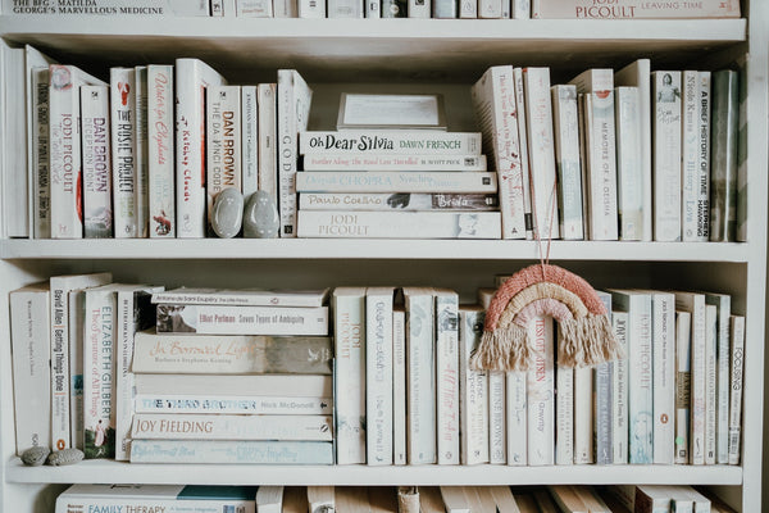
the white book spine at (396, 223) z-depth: 27.3 in
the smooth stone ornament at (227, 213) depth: 26.8 in
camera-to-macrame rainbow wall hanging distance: 27.1 in
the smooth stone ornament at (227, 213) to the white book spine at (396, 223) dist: 6.5 in
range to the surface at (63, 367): 27.6 in
